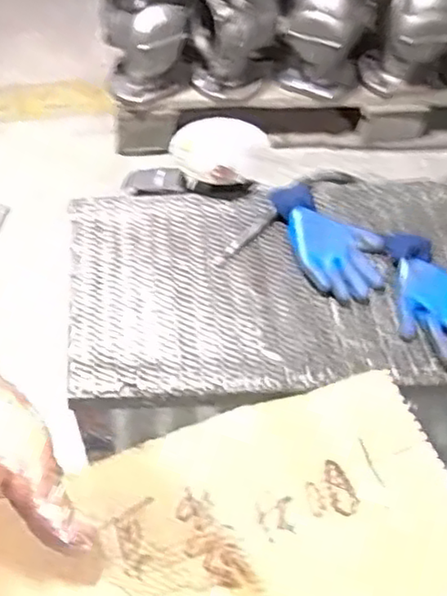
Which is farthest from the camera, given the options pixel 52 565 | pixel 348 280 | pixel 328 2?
pixel 328 2

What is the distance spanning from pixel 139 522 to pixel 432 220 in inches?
35.77

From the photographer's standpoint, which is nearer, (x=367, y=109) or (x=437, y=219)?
(x=437, y=219)

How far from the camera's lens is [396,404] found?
377 millimetres

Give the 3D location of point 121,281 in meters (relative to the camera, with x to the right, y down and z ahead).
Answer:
(-0.162, -0.024, 1.003)

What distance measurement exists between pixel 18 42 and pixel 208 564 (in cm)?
176.8

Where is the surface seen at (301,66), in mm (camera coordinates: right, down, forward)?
(152, -468, 1371)

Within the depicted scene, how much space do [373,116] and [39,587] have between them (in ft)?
4.29

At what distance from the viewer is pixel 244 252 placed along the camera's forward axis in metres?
1.04

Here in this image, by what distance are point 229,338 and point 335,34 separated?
2.172 feet

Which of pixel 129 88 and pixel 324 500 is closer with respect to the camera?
pixel 324 500

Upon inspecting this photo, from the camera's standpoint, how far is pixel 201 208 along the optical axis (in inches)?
43.10

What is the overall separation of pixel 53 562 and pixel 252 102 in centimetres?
122.8

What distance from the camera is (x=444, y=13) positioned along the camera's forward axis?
1.24 meters

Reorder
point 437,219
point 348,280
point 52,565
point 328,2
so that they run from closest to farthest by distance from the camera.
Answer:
point 52,565
point 348,280
point 437,219
point 328,2

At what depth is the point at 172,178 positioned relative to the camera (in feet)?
3.94

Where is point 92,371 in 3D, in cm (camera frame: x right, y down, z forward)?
(-18.5, 10.4, 89.0)

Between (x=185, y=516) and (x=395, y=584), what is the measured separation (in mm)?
104

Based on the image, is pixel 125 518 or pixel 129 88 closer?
pixel 125 518

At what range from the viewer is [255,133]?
1.14 metres

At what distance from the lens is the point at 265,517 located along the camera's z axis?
0.31 metres

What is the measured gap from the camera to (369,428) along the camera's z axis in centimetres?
36.5

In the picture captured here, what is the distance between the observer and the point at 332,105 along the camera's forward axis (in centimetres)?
142.2
